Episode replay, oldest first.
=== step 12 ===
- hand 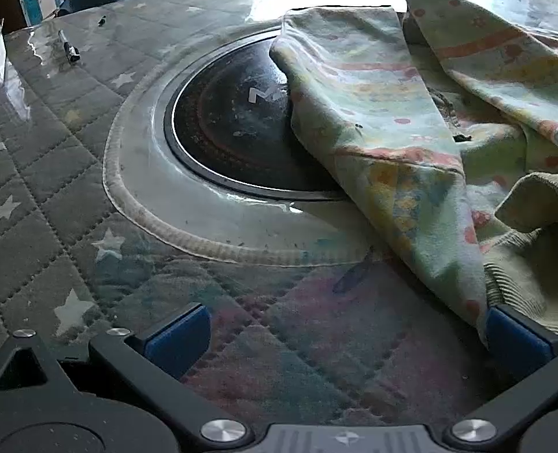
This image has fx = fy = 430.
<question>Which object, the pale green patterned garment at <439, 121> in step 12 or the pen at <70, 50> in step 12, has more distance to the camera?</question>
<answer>pen</answer>
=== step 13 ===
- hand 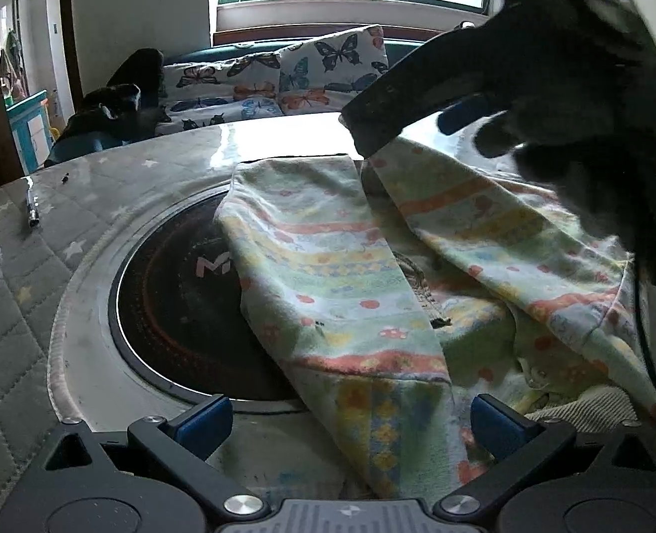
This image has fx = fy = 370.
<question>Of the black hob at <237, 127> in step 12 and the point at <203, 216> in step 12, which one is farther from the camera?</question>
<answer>black hob at <237, 127> in step 12</answer>
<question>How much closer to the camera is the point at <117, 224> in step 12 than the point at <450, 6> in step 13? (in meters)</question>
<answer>2.025</answer>
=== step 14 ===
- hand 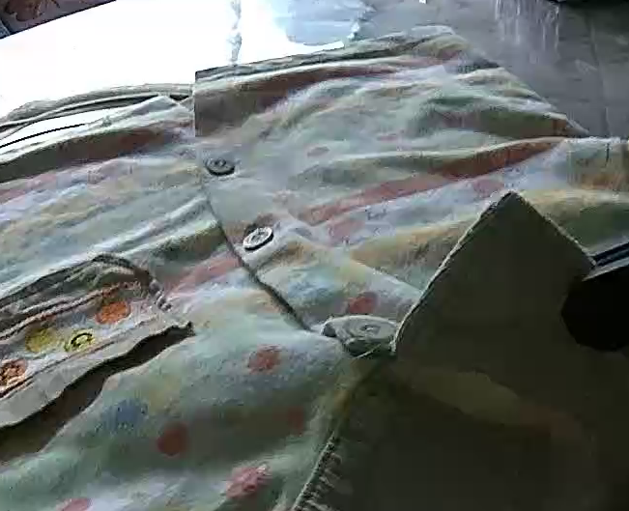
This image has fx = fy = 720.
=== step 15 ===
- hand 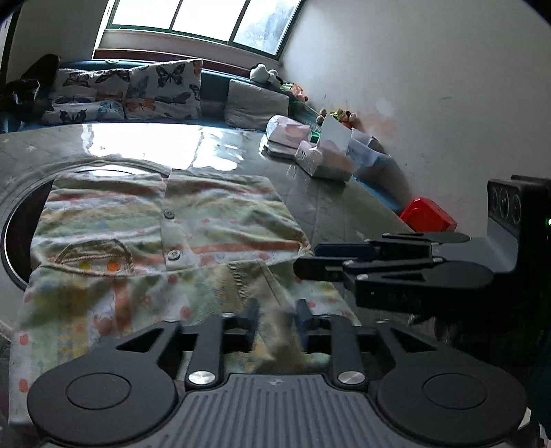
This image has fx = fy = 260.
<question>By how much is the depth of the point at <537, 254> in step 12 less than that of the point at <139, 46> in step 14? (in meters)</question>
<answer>0.328</answer>
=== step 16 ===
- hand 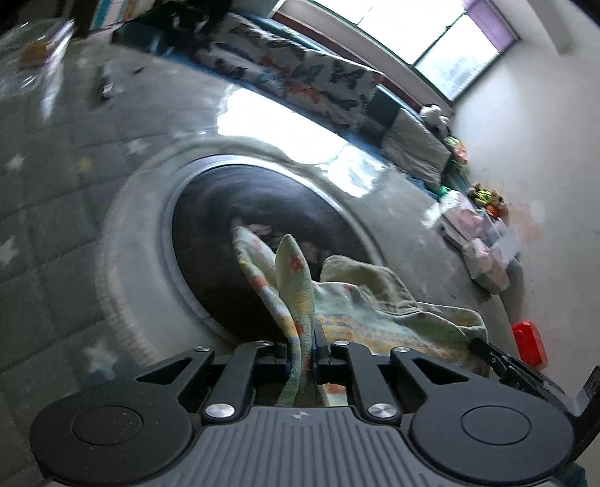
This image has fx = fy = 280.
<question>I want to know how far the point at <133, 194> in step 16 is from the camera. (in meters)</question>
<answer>0.193</answer>
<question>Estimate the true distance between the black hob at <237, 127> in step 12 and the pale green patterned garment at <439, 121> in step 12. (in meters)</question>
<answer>0.128</answer>
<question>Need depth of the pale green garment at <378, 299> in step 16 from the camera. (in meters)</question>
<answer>0.259</answer>
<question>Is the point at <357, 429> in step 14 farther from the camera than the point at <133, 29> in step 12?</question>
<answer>Nope.</answer>
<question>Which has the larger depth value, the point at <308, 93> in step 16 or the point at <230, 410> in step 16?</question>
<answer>point at <308, 93> in step 16</answer>
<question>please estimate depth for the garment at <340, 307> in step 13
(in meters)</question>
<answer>0.178</answer>
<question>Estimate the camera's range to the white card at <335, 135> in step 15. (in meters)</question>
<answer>0.560</answer>
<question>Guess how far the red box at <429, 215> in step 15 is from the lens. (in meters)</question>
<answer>1.273</answer>
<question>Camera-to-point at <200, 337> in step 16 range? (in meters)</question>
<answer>0.167</answer>
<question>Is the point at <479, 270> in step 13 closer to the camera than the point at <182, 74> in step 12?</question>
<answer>Yep.</answer>
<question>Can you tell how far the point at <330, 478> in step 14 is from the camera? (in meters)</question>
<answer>0.170</answer>
